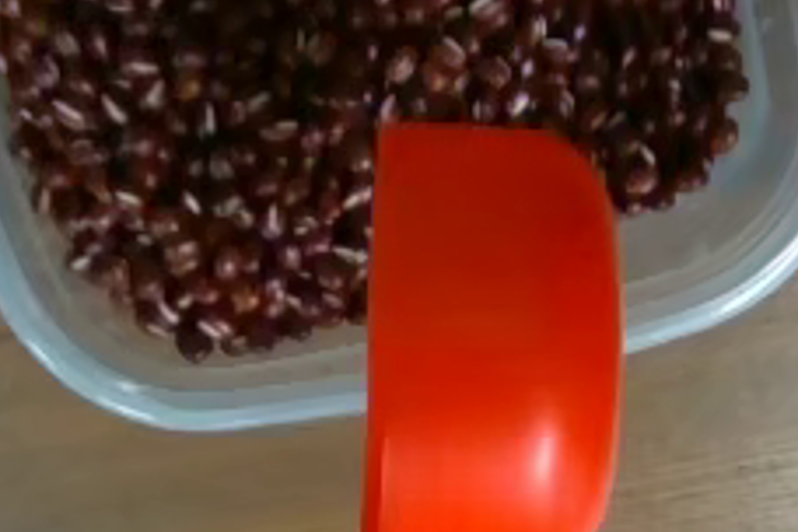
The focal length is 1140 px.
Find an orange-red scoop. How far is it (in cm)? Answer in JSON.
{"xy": [491, 442], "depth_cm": 10.9}
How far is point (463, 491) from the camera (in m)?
0.11
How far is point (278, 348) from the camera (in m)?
0.23
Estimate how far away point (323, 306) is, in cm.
22.6
